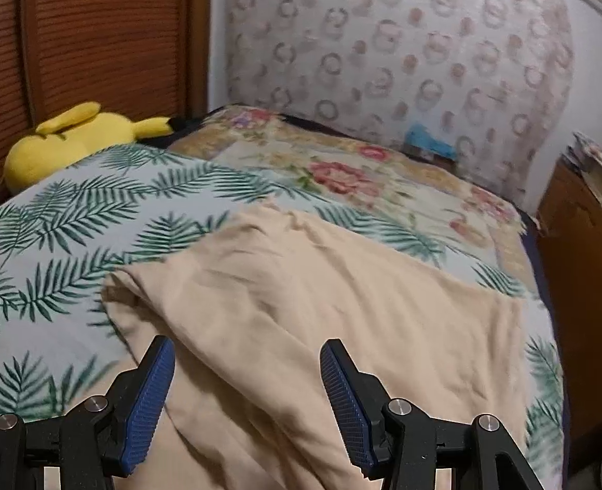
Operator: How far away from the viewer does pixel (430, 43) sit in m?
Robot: about 1.519 m
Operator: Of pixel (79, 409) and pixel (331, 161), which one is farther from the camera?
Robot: pixel (331, 161)
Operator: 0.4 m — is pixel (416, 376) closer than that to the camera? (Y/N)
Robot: Y
